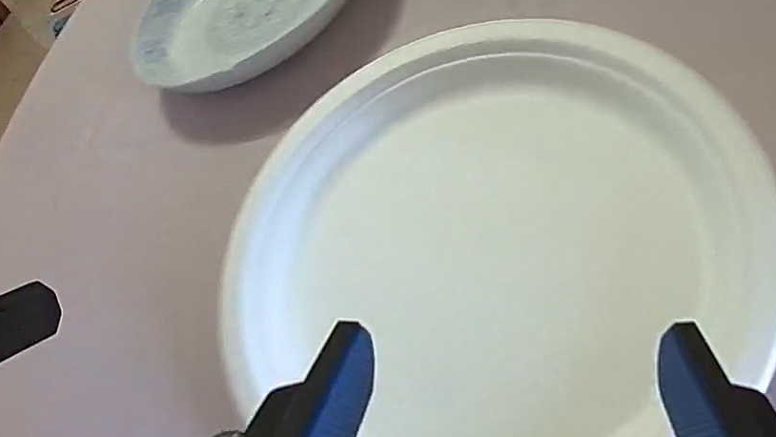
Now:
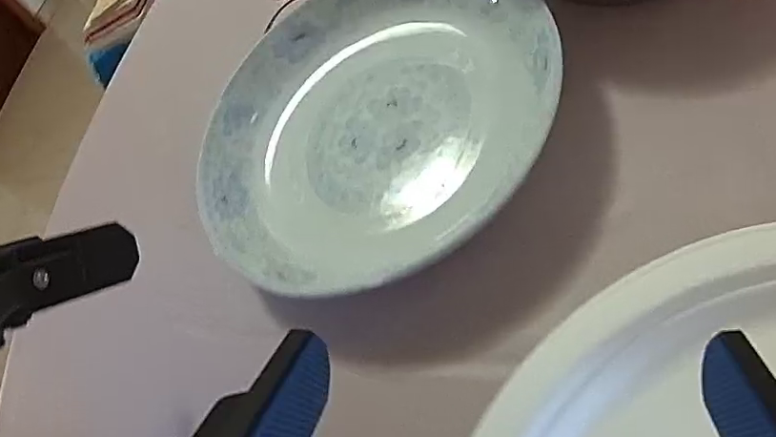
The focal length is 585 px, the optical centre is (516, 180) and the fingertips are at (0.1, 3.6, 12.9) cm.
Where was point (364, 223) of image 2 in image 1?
[233, 57]
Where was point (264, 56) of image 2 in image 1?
out of view
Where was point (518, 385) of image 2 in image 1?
[292, 135]
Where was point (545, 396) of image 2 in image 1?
[307, 137]
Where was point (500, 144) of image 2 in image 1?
[325, 5]
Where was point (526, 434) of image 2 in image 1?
[291, 163]
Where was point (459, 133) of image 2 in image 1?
[303, 3]
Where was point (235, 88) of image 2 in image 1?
out of view
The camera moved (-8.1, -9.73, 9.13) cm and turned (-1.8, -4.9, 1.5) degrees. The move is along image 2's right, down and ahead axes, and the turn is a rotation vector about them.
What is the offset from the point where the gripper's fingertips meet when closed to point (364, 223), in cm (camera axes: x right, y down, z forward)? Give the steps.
Same point in image 1: (233, 57)
Lens distortion: too large to triangulate
Depth by eye ≈ 23.9 cm
Right of the camera = (x - centre x) * depth / focal length = (364 - 516) * 23.9 / 585 = -6.2 cm
Down from the camera = (y - centre y) * depth / focal length = (223 - 180) * 23.9 / 585 = 1.8 cm
Offset = (right, down, depth) - fingertips = (-6.2, 1.8, 23.9) - (0.1, 3.6, 12.9) = (-6.3, -1.8, 11.0) cm
If I closed now, would that point be between the fingertips? no
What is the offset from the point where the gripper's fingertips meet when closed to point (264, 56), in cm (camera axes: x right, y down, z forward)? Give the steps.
Same point in image 1: out of view, so can't triangulate
Depth by eye ≈ 28.5 cm
Right of the camera ≈ -13.3 cm
Down from the camera ≈ -6.6 cm
Offset = (right, down, depth) - fingertips = (-13.3, -6.6, 28.5) - (0.1, 3.6, 12.9) = (-13.4, -10.2, 15.6) cm
If I closed now, would that point be between the fingertips? no
